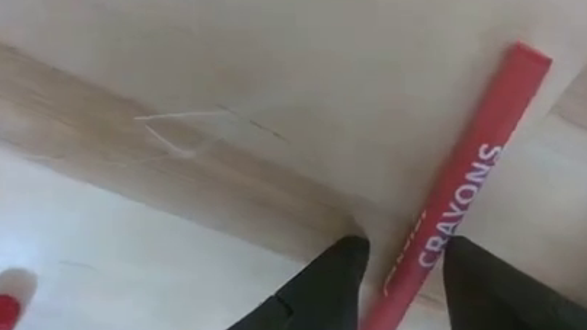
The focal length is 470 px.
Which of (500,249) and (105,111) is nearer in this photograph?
(105,111)

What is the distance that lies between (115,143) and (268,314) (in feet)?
0.149

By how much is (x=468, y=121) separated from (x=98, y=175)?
0.074 meters

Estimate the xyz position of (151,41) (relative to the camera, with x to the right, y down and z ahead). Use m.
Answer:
(-0.024, -0.021, 0.084)

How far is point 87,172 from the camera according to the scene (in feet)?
0.314

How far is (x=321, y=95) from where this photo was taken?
0.090 metres

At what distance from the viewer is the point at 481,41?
3.37 inches

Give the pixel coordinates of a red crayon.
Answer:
(462, 194)

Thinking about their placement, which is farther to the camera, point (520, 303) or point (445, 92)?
point (445, 92)

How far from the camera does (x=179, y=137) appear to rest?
9.3cm

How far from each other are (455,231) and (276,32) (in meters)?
0.061

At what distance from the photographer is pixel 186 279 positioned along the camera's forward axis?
0.360ft

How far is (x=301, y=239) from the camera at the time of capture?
10.6 centimetres

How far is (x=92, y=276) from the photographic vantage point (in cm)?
10.8

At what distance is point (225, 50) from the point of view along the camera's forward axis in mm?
85

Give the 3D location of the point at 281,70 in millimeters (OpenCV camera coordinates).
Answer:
(-2, -17, 87)

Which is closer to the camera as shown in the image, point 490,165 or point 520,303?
point 520,303

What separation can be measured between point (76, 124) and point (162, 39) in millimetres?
23
